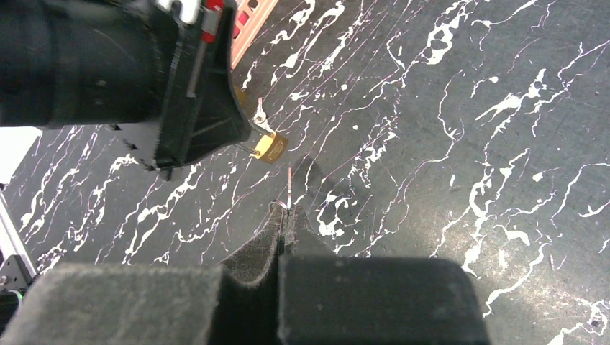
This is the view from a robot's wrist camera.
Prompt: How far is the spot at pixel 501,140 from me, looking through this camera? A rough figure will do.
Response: Roughly 25 centimeters.

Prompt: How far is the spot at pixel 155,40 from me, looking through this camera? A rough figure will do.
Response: Roughly 14 centimeters.

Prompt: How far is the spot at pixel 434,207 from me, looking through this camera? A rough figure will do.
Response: Roughly 26 centimeters.

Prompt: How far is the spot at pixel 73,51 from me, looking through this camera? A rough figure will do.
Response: Roughly 12 centimeters.

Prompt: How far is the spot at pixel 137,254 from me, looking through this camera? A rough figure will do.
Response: Roughly 39 centimeters.

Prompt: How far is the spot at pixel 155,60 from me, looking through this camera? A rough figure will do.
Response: Roughly 14 centimeters.

